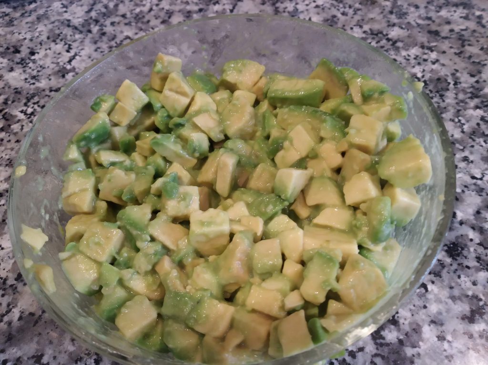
<question>Could you figure out which of the surface at (x=418, y=313) and the clear glass bowl rim at (x=386, y=310) is farther away? Tell me briefly.</question>
<answer>Looks like the surface at (x=418, y=313).</answer>
<question>Could you figure out which of the pale yellow avocado piece at (x=360, y=283) and the surface at (x=313, y=130) is farther away? Tell me briefly.</question>
<answer>Looks like the surface at (x=313, y=130).</answer>
<question>Could you figure out which of the surface at (x=244, y=52) and the surface at (x=307, y=246) is farther away? Tell me briefly.</question>
<answer>Looks like the surface at (x=244, y=52).</answer>
<question>How far apart, point to point, are the pale yellow avocado piece at (x=360, y=283) and the clear glass bowl rim at (x=386, y=310)? (in millimeters) Tell me briefly.</question>
<answer>About 16mm apart.</answer>
